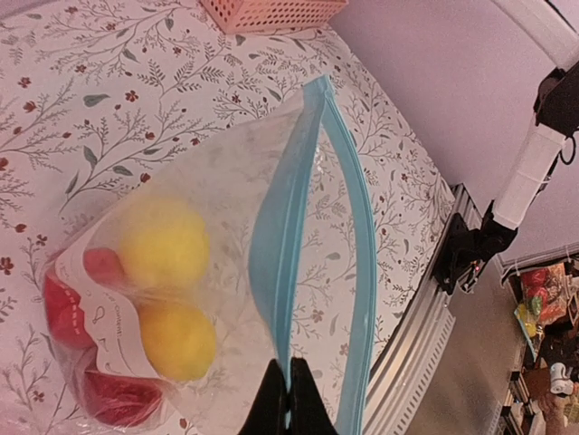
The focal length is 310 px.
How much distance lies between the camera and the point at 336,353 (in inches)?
14.14

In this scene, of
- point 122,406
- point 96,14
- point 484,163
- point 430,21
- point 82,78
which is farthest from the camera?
point 484,163

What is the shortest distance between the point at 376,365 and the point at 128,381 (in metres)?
0.326

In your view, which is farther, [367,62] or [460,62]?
[367,62]

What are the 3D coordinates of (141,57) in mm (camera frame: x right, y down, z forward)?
(-192, -206, 342)

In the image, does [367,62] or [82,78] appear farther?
[367,62]

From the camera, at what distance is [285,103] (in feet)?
1.450

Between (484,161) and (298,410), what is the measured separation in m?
0.752

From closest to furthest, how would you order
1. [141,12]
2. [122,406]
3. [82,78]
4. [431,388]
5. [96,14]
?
[122,406] → [82,78] → [96,14] → [141,12] → [431,388]

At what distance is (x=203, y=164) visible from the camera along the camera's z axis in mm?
338

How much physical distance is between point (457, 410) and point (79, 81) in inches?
31.80

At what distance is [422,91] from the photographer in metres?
0.632

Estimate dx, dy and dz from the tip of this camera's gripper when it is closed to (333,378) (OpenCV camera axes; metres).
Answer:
(0.058, 0.154, 0.252)

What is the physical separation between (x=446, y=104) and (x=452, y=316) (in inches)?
18.12

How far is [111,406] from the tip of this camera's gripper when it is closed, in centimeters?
18.3

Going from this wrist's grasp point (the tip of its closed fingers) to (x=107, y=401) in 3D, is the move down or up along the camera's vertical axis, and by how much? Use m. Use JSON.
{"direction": "down", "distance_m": 0.091}

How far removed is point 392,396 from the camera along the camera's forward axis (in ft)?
1.254

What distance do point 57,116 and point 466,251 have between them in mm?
675

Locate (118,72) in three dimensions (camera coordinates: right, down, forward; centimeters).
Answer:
(-21.1, -17.7, 31.9)

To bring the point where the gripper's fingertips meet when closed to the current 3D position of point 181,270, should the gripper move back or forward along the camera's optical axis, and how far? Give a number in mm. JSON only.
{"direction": "forward", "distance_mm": 124}

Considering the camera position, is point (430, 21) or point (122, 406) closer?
point (122, 406)

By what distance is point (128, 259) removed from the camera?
0.209 metres

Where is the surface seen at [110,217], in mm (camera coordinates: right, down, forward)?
(-167, 3, 261)

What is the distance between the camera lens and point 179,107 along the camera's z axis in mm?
352

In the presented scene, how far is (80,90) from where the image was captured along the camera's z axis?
288 mm

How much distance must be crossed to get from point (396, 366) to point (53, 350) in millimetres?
437

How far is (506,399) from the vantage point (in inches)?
22.32
